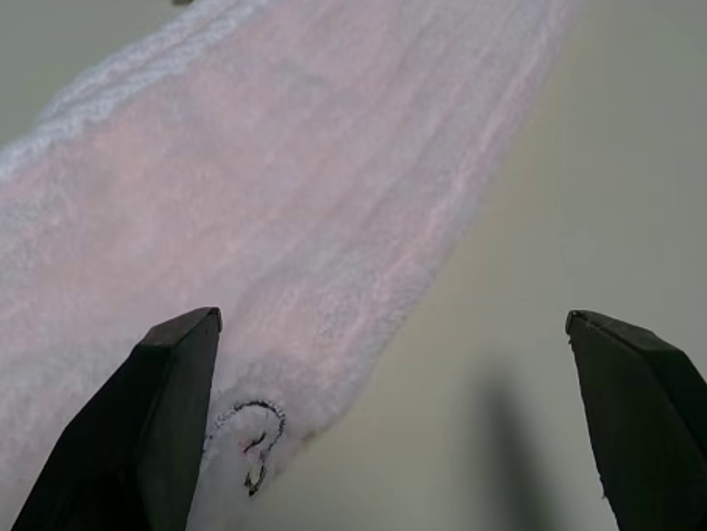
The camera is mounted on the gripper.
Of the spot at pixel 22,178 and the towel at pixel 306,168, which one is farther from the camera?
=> The towel at pixel 306,168
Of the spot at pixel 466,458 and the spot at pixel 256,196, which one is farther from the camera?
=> The spot at pixel 256,196
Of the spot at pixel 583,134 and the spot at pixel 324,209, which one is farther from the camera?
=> The spot at pixel 583,134
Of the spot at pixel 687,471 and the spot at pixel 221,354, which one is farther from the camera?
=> The spot at pixel 221,354
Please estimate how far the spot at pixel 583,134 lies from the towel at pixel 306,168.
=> ~10.2cm
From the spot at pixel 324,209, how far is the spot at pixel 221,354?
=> ~5.4cm
